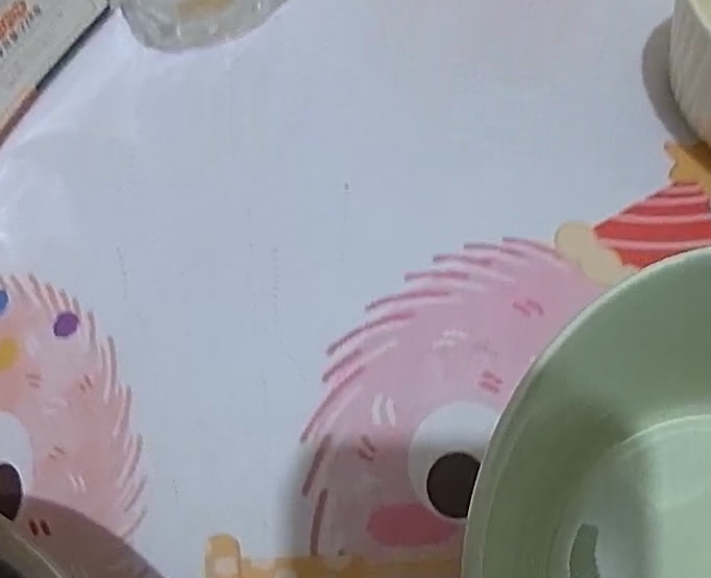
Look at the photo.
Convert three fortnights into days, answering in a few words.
42 days

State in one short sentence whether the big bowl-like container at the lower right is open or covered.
It is open at the top.

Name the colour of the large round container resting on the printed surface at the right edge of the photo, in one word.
Green

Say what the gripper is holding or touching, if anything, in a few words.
Nothing that can be seen

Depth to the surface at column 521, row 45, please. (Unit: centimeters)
24.4 cm.

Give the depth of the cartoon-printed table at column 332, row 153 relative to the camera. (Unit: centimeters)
22.9 cm.

